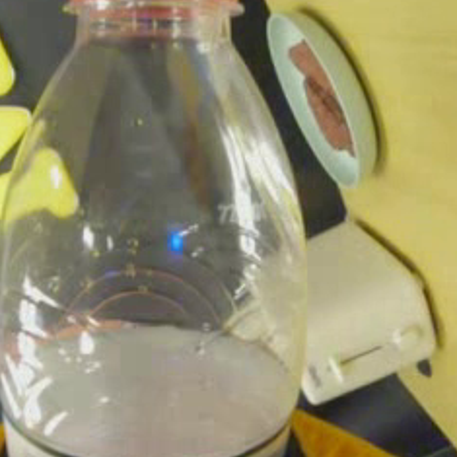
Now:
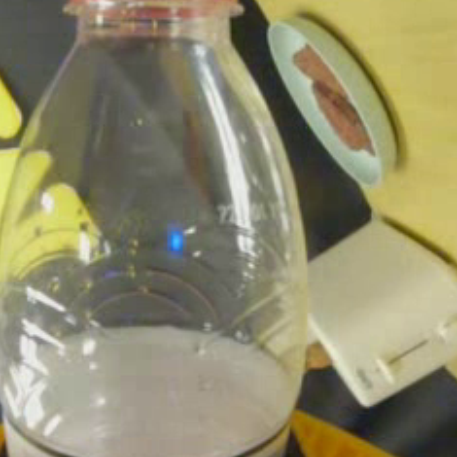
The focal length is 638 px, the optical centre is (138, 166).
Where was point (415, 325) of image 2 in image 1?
[371, 330]
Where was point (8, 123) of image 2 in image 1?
[1, 81]
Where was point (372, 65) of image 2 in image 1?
[363, 68]
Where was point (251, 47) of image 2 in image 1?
[250, 45]
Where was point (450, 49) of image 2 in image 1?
[438, 62]
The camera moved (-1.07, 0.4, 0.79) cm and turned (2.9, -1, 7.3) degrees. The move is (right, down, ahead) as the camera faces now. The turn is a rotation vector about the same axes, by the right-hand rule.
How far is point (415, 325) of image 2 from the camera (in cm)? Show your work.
Match in image 1: (371, 330)
Lens distortion: too large to triangulate
Depth by eye: about 54.9 cm
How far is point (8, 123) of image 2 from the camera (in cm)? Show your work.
Match in image 1: (1, 81)
Lens distortion: too large to triangulate
Depth by eye: about 88.7 cm
